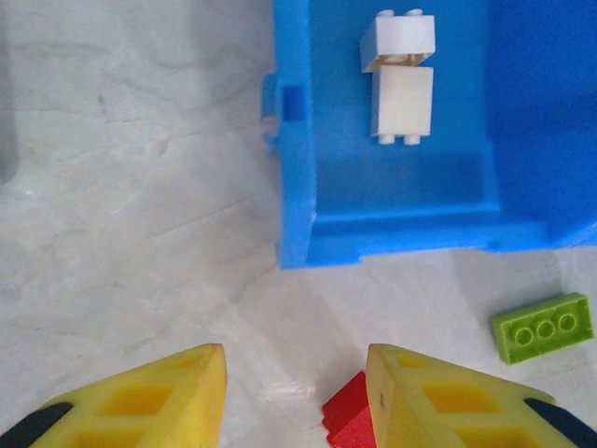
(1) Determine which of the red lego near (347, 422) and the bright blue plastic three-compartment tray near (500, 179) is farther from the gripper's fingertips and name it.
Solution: The bright blue plastic three-compartment tray
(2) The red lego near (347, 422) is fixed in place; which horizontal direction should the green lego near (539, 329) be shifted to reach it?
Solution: Left
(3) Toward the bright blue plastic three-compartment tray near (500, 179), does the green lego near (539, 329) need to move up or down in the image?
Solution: Up
